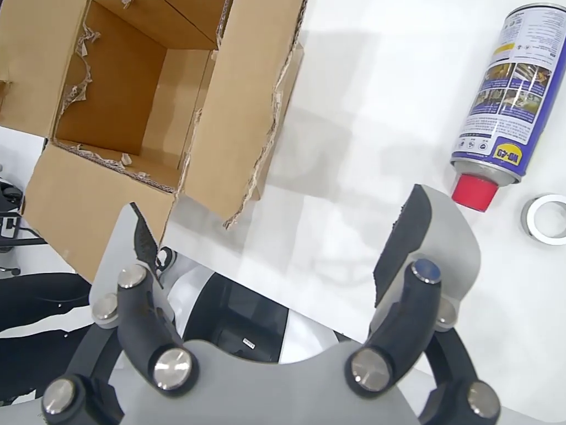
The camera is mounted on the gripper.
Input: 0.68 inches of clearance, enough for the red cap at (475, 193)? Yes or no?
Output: no
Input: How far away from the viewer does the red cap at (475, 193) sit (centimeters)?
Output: 24.9
